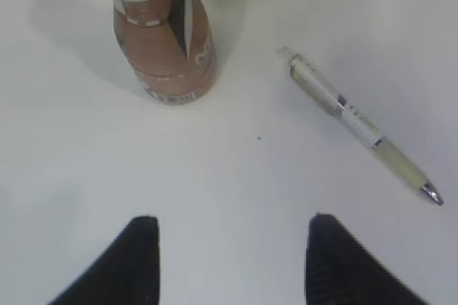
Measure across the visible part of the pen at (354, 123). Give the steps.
Physical size ~ 14.9 cm
Endpoints: (281, 53), (441, 205)
Size in the image = sqrt((441 - 281)**2 + (205 - 53)**2) = 221 px
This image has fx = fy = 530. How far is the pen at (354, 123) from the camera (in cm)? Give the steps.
Depth = focal length * physical size / size in the image = 530 * 14.9 / 221 = 35.7 cm
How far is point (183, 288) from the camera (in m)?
0.342
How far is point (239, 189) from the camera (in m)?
0.359
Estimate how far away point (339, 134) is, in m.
0.366
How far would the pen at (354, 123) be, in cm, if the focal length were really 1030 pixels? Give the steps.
Depth = focal length * physical size / size in the image = 1030 * 14.9 / 221 = 69.4 cm
